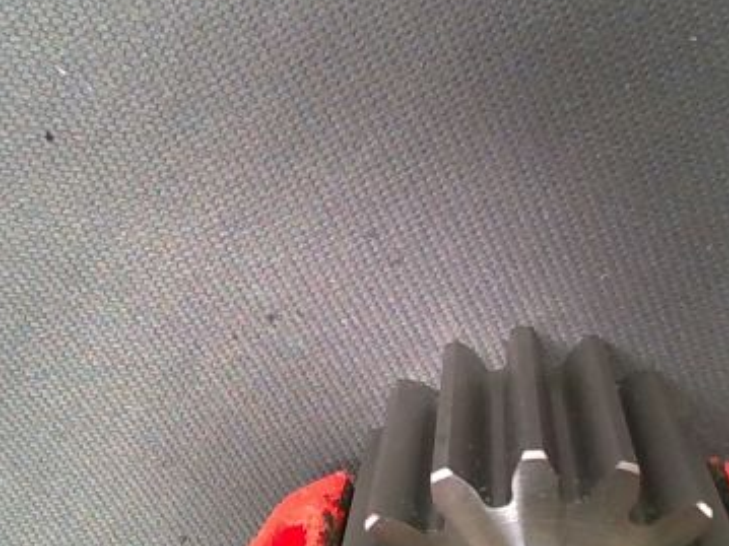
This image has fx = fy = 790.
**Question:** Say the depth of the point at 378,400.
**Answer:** Roughly 9.6 centimetres from the viewpoint.

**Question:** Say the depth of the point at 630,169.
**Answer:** Roughly 8.0 centimetres from the viewpoint.

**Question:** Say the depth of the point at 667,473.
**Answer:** Roughly 7.2 centimetres from the viewpoint.

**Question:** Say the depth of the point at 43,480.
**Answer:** Roughly 10.8 centimetres from the viewpoint.

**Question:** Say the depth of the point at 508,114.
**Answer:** Roughly 8.0 centimetres from the viewpoint.

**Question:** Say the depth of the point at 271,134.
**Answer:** Roughly 8.5 centimetres from the viewpoint.

